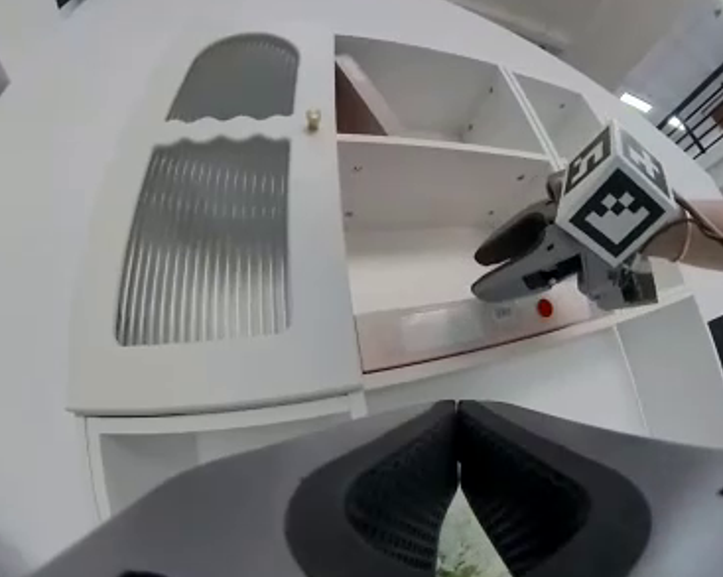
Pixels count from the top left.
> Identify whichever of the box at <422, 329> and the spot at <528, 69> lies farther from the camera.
The spot at <528, 69>.
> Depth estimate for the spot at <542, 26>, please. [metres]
About 2.91 m.
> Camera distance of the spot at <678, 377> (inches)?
About 16 in.
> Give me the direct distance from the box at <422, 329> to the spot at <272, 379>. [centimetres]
About 14 cm.
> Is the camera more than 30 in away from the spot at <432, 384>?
No.
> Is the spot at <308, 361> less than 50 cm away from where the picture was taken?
Yes.
